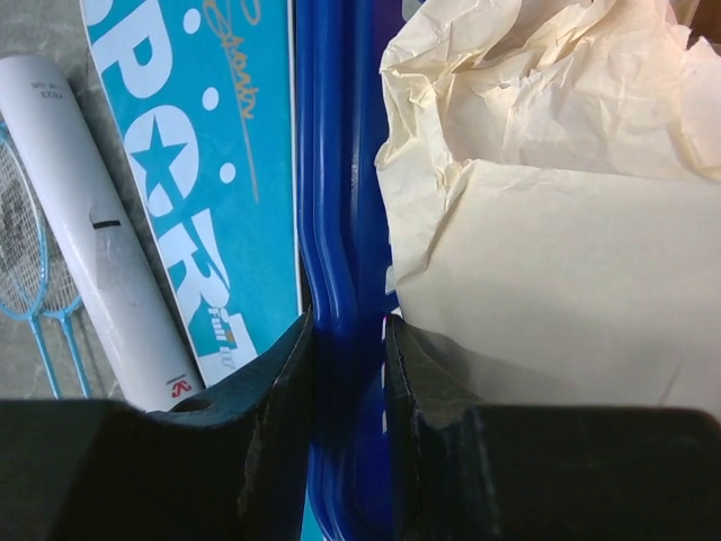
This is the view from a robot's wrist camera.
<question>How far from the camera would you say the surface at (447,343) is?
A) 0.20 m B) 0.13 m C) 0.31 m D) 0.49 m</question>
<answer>B</answer>
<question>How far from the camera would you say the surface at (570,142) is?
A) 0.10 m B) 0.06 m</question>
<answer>A</answer>
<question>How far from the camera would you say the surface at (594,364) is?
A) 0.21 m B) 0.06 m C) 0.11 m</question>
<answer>C</answer>
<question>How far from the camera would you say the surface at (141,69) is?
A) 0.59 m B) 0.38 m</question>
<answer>B</answer>
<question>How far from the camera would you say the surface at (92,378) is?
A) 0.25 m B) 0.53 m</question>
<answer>B</answer>
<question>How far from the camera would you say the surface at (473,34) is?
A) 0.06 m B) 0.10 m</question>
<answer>B</answer>
